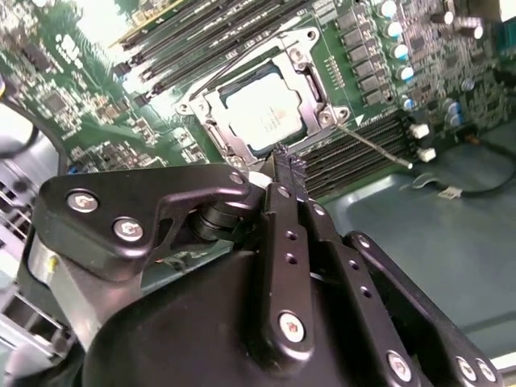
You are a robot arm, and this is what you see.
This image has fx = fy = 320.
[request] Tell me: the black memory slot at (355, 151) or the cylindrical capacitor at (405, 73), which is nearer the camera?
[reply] cylindrical capacitor
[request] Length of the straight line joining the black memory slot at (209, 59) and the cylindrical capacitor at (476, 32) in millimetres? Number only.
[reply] 159
